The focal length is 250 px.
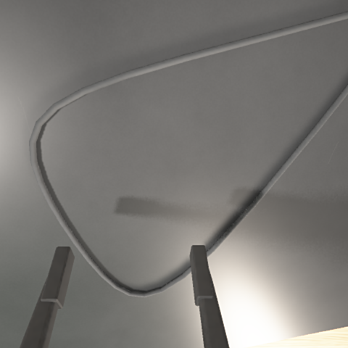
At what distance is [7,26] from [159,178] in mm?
97

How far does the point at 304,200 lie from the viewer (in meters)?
0.168

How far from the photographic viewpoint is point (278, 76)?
0.132 meters

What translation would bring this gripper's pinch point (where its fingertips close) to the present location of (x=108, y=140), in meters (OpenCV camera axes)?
(-0.014, -0.053, 0.010)

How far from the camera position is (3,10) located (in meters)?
0.100

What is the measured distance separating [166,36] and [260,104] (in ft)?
0.195

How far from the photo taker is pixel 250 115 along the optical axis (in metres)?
0.138

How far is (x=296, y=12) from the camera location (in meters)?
0.122

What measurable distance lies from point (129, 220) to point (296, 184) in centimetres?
10.5

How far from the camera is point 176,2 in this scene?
111 millimetres

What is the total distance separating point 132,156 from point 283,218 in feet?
0.351

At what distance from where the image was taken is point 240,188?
15.5 cm

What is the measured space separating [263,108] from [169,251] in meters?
0.102

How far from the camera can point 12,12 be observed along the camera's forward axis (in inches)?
3.96

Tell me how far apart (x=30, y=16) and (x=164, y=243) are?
0.134 meters

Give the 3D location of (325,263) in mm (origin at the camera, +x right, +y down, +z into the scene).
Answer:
(113, 67, 195)

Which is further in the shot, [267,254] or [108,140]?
[267,254]

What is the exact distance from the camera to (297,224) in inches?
6.88

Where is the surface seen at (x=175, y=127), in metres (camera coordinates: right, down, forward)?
(0.001, -0.024, 0.133)

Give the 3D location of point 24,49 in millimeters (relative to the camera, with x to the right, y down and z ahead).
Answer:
(-64, -53, 106)

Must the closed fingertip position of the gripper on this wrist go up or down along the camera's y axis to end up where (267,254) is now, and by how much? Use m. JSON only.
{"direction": "down", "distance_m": 0.020}
